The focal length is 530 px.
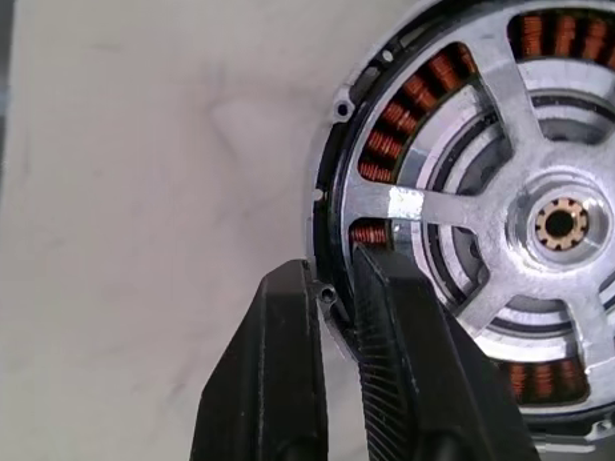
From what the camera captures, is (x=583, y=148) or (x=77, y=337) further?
(x=77, y=337)

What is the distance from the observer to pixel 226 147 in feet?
0.49

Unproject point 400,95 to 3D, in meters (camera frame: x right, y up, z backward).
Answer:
(0.019, 0.028, -0.109)

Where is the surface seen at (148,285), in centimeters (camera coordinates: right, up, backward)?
(-4.5, -1.5, -14.6)

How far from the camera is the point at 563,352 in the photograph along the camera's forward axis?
0.11 meters

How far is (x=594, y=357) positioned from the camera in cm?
10.9

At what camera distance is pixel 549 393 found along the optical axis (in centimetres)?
11.4

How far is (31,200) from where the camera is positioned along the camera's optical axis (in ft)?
0.49

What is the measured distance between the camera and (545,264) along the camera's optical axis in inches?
4.15

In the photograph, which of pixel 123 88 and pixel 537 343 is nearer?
pixel 537 343

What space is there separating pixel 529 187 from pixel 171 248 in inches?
3.63

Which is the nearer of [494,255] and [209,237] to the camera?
[494,255]

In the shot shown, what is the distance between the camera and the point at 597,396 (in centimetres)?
11.0

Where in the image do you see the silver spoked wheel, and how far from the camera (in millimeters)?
(561,229), 106 millimeters

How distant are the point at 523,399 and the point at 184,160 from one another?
10.5 cm

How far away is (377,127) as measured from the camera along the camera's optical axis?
0.11 meters
